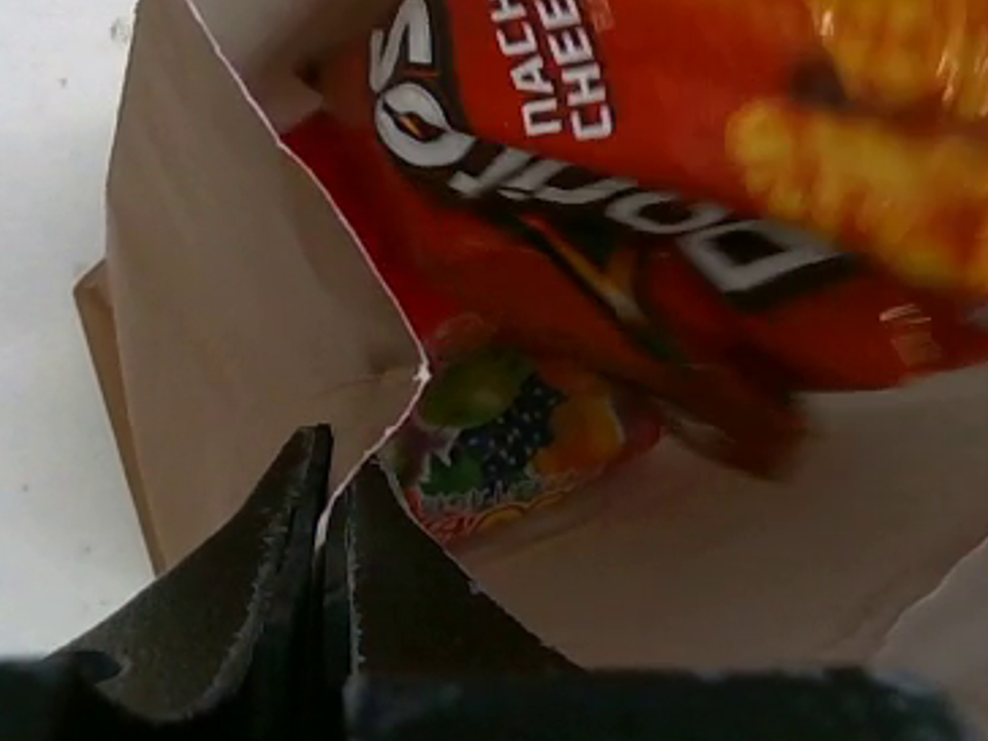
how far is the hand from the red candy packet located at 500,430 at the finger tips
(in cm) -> 17.3 cm
